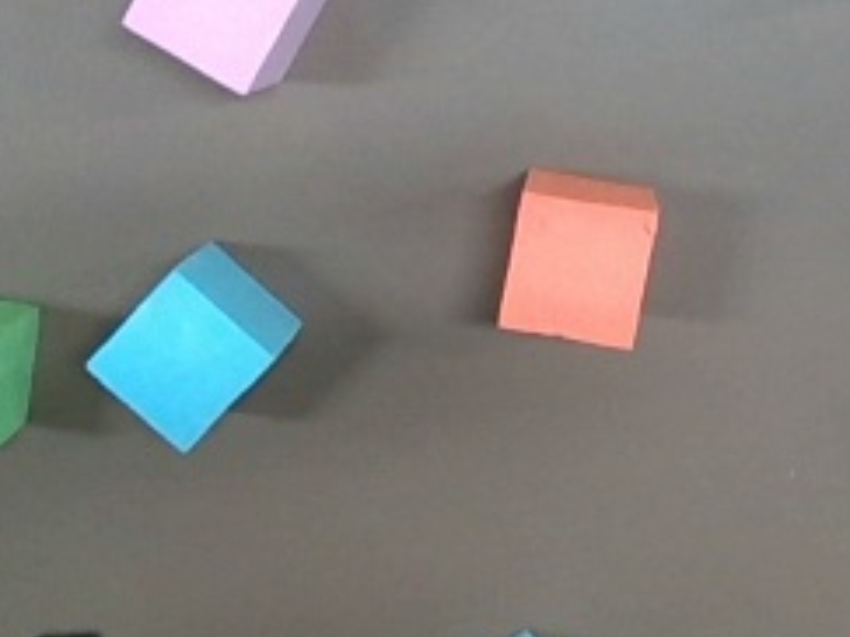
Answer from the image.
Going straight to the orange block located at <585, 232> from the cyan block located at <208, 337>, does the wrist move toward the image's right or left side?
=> right
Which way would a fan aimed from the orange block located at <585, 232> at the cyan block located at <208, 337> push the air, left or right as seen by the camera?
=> left
